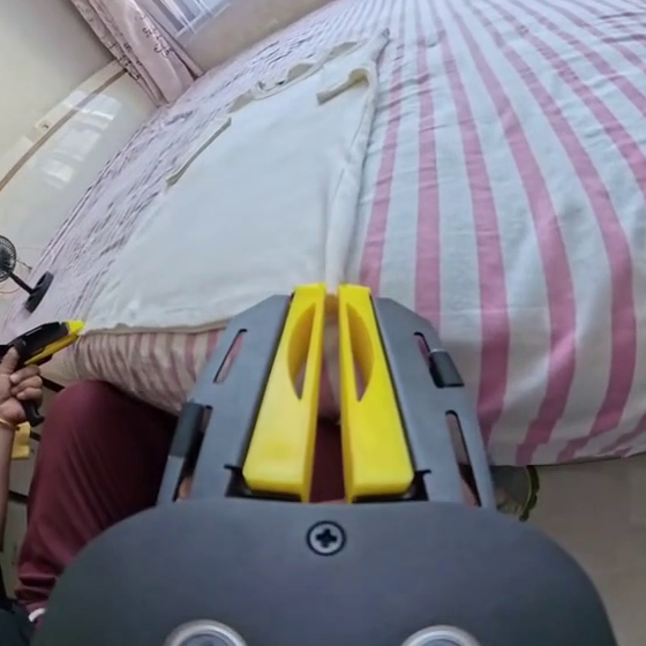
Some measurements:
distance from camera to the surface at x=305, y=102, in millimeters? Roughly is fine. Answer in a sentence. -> From where the picture was taken, the surface at x=305, y=102 is about 551 mm away.
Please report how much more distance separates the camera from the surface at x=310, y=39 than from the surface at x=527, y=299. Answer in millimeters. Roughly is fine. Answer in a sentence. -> From the viewpoint, the surface at x=310, y=39 is farther than the surface at x=527, y=299 by approximately 752 mm.
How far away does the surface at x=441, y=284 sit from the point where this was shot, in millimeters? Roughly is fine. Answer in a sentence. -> From the viewpoint of this photo, the surface at x=441, y=284 is 214 mm away.
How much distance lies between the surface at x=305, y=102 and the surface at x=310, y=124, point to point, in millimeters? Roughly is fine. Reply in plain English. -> Straight-line distance, the surface at x=305, y=102 to the surface at x=310, y=124: 137 mm.
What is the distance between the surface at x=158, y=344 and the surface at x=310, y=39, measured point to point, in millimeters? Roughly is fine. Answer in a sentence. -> The real-world distance between the surface at x=158, y=344 and the surface at x=310, y=39 is approximately 1234 mm.
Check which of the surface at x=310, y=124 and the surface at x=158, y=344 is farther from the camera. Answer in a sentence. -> Checking the surface at x=310, y=124 against the surface at x=158, y=344, the farther from the camera turns out to be the surface at x=310, y=124.
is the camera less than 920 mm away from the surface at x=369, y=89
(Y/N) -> Y
